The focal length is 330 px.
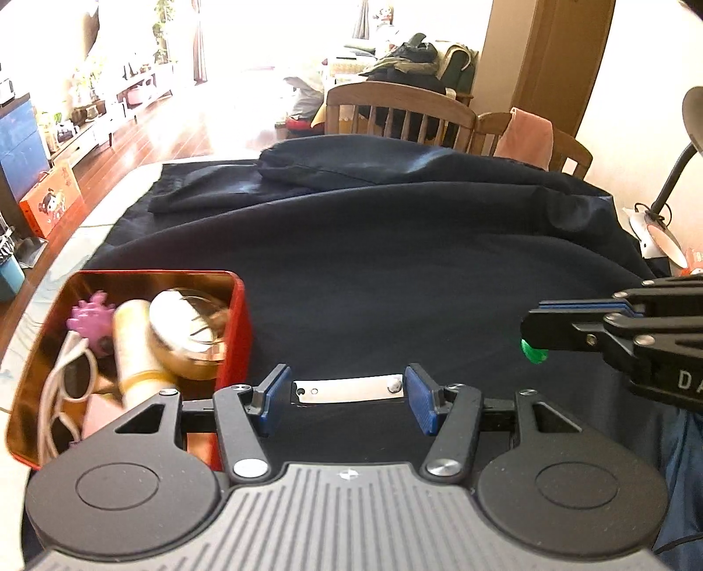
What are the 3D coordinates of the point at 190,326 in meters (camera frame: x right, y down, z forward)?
(-0.114, 0.023, 0.218)

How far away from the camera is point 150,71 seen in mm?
2517

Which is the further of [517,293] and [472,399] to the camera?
[517,293]

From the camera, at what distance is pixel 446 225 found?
0.37m

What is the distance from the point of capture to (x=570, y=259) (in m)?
0.35

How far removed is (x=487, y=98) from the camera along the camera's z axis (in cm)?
167.5

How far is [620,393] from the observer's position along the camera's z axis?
0.828ft

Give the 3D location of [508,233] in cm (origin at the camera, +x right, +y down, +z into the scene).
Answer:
(20.7, -7.9, 38.9)

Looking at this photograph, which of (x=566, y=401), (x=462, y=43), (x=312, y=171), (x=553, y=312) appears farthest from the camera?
(x=462, y=43)

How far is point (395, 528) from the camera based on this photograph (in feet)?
0.13

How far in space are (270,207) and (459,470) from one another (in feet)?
1.03

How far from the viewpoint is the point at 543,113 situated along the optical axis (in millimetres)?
1712

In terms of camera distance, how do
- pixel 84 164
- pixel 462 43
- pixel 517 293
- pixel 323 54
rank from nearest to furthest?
pixel 517 293 < pixel 462 43 < pixel 84 164 < pixel 323 54

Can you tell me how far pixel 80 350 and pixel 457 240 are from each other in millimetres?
397

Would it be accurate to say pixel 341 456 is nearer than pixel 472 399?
No

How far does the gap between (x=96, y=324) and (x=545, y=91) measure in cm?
245.4

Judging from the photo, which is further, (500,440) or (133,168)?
(133,168)

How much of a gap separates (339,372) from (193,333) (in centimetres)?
11.8

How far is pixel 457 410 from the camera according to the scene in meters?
0.09

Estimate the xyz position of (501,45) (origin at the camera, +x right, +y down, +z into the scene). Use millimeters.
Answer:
(910, -1480, 1389)

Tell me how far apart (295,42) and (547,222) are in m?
4.42

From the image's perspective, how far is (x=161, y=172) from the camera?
0.44m

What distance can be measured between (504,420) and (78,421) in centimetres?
28.3
